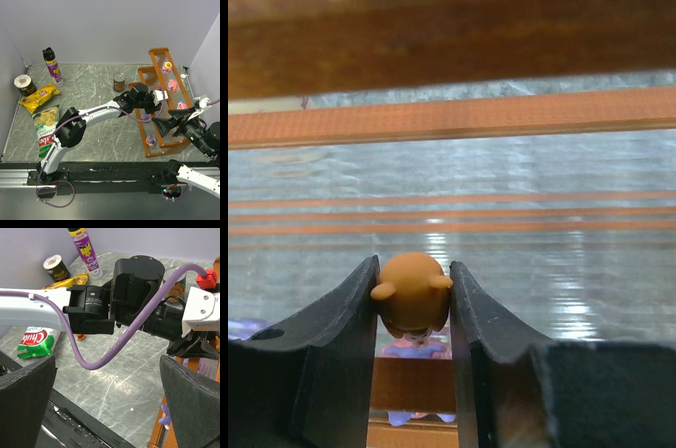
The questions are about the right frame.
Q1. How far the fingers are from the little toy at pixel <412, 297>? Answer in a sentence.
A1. The straight-line distance between the gripper tips and the little toy at pixel <412, 297> is 3.1 cm.

